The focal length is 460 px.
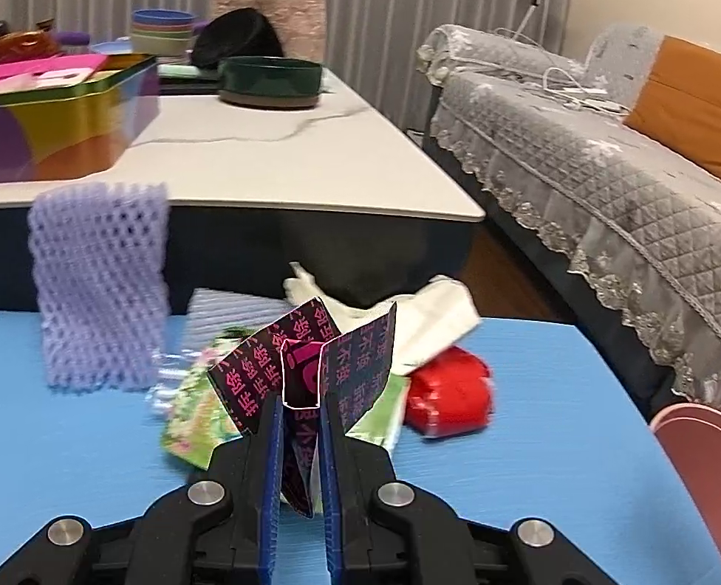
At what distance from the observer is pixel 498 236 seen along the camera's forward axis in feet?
4.369

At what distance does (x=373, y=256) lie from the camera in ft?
1.104

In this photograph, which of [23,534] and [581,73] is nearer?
[23,534]

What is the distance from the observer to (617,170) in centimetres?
77.6

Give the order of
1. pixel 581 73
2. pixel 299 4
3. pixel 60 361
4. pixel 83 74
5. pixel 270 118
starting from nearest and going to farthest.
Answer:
pixel 60 361 < pixel 83 74 < pixel 270 118 < pixel 299 4 < pixel 581 73

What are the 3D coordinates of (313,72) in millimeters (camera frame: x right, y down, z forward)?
(-55, -288, 545)

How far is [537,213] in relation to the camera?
104.0 centimetres

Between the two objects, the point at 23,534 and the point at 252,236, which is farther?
the point at 252,236

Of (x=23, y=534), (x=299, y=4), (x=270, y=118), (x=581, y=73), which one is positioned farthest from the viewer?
(x=581, y=73)

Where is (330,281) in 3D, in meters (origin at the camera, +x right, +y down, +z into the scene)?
(-0.022, -0.008, 0.340)

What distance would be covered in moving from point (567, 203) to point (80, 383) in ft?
3.179

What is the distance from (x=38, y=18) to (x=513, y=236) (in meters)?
2.147

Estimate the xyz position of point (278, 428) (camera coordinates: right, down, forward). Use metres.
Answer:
(-0.019, 0.032, 0.103)

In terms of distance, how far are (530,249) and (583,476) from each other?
88.9cm

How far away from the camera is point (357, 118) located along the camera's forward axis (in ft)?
1.835

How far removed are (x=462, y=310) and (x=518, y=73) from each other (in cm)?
161.1

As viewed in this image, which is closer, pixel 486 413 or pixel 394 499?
pixel 394 499

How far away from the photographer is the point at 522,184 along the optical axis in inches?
43.10

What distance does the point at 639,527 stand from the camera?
235 millimetres

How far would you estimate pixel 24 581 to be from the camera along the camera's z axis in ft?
0.145

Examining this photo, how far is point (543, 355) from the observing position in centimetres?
37.2

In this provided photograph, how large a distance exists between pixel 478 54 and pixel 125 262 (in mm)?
1623

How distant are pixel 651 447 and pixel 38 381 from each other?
0.460 m
